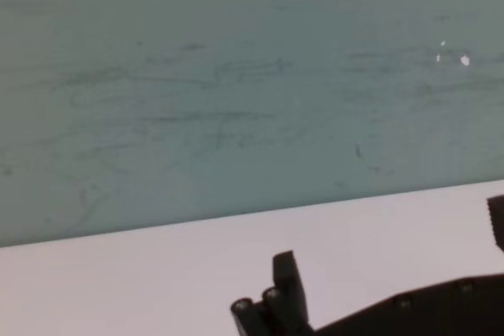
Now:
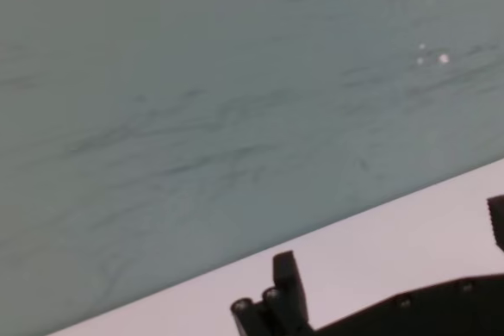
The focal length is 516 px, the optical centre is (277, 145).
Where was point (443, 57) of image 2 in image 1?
[464, 59]
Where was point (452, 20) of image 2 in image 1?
[482, 22]
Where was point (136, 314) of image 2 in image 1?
[102, 246]
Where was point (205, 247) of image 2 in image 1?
[183, 200]
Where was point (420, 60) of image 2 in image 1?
[437, 58]
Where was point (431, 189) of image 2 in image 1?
[423, 192]
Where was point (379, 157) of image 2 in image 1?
[375, 149]
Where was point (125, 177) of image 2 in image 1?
[116, 116]
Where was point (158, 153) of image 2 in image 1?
[151, 101]
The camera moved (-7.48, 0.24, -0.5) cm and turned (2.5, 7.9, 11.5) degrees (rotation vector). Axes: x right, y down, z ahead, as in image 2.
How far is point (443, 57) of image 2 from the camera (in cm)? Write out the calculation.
In image 1: (464, 59)
Lens distortion: small
With the camera's turn undone = (464, 59) rotated by (-2.5, -7.9, -11.5) degrees = (369, 58)
Shift in x = 369 - 443 = -74 px
Pixels from centre = 369 - 277 = 92 px
Depth = (focal length * move right - pixels from centre * move ahead) / shift = (516 * (-7.48) - 92 * (-0.5)) / (-74) = (-3859.68 - (-46)) / (-74) = -3813.68 / (-74) = 51.5 cm
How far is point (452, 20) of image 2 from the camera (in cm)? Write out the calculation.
In image 1: (482, 22)
Lens distortion: small
With the camera's turn undone = (482, 22) rotated by (-2.5, -7.9, -11.5) degrees = (378, 20)
Shift in x = 378 - 452 = -74 px
Pixels from centre = 378 - 277 = 101 px
Depth = (focal length * move right - pixels from centre * move ahead) / shift = (516 * (-7.48) - 101 * (-0.5)) / (-74) = (-3859.68 - (-50.5)) / (-74) = -3809.18 / (-74) = 51.5 cm
